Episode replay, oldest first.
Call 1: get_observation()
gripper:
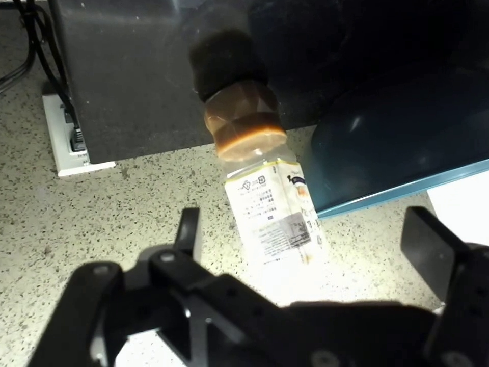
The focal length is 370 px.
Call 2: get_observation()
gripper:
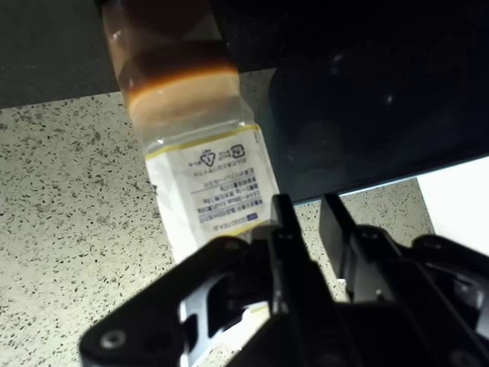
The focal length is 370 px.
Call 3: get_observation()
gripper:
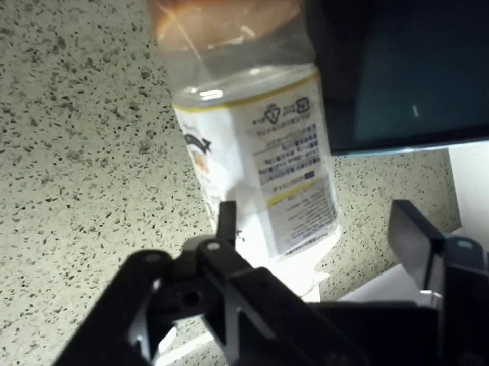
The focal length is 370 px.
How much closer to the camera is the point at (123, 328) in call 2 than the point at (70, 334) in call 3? 0.189 metres
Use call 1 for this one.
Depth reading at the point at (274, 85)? approximately 0.362 metres
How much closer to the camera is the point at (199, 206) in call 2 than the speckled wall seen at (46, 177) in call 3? 0.121 metres
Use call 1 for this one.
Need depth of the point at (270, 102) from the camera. approximately 0.332 metres
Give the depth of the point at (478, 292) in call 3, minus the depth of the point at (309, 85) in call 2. -0.157 metres
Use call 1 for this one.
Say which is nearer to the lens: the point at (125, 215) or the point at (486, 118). the point at (486, 118)
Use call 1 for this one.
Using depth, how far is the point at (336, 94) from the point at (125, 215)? approximately 0.301 metres
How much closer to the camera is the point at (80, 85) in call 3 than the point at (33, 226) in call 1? 0.172 metres
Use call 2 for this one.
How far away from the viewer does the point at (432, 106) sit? approximately 0.189 metres
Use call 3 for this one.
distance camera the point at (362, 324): approximately 0.089 metres
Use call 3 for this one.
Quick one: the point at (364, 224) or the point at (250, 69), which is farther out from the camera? the point at (364, 224)
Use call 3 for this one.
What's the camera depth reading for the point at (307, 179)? approximately 0.153 metres
